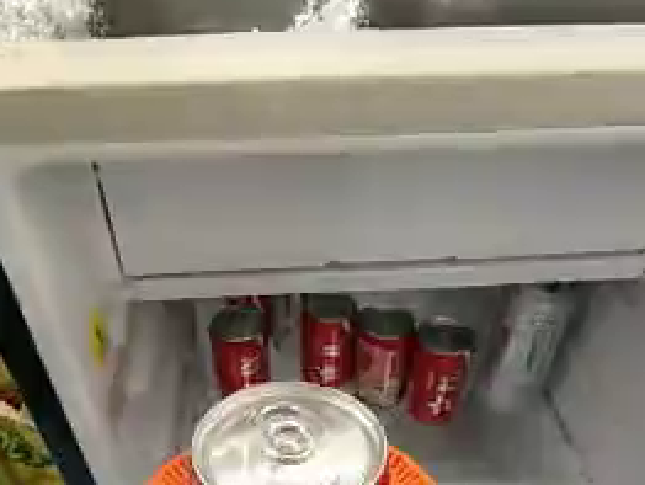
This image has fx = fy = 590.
Query: Give the depth of the fridge seen at column 459, row 77 relative to the camera. Answer in cm.
Result: That's 22.7cm.
Query: What distance separates the spot at pixel column 592, row 326 from the fridge seen at column 459, row 77? Answer in cm.
Result: My estimate is 37.1cm.
Query: Okay, the spot at pixel column 55, row 146 versus the spot at pixel column 478, row 436: which one's closer to the camera?
Result: The spot at pixel column 55, row 146, it seems.
Query: Guess how far the spot at pixel column 190, row 80 is from the lens. Answer in cm.
Result: The depth is 22.0cm.
Query: Which has the larger depth value, the spot at pixel column 345, row 340 or the spot at pixel column 210, row 109?
Result: My answer is the spot at pixel column 345, row 340.
Query: The spot at pixel column 592, row 326 — depth? Answer in cm.
Result: Somewhere near 52.1cm.
Query: How far are the spot at pixel column 210, row 109 and the spot at pixel column 478, row 436 from each other? Answer in cm.
Result: About 46.0cm apart.
Query: i need the depth for the spot at pixel column 562, row 38
Answer in cm.
Result: Its depth is about 26.0cm.
